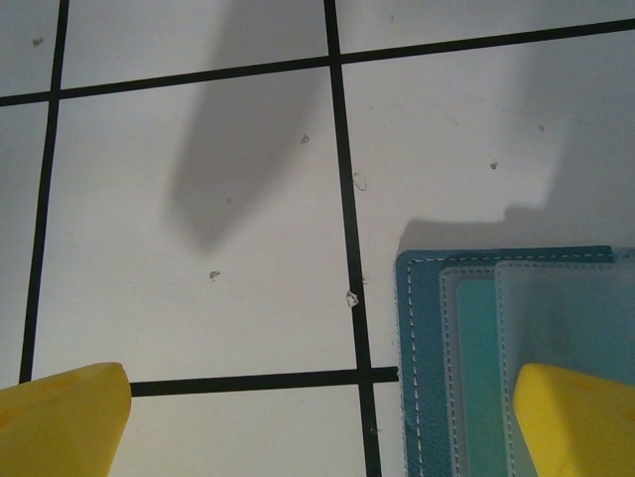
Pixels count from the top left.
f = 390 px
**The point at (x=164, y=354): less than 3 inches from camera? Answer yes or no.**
No.

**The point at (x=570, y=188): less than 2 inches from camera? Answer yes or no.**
No.

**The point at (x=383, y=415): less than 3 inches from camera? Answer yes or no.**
No.

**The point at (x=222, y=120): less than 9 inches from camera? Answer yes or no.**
Yes.

